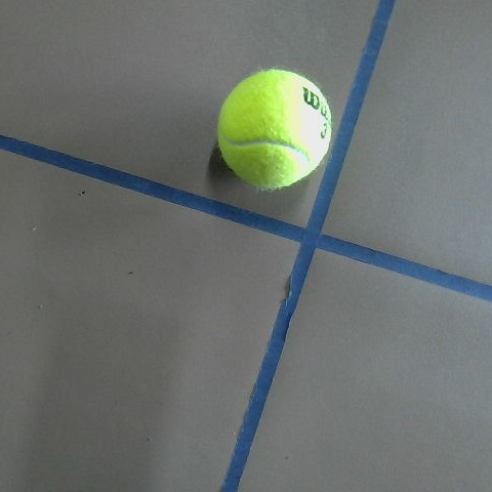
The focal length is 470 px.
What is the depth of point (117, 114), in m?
0.330
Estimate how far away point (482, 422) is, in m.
0.314
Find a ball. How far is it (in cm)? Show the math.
Position in the image: (275, 115)
Edges: (232, 170), (316, 86)
Span in pixels = sqrt((316 - 232)^2 + (170 - 86)^2) = 119 px
Actual span ≈ 6.6 cm
Distance from the camera = focal length * actual span / span in pixels = 470 * 6.6 / 119 = 26.1 cm
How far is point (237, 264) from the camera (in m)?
0.325
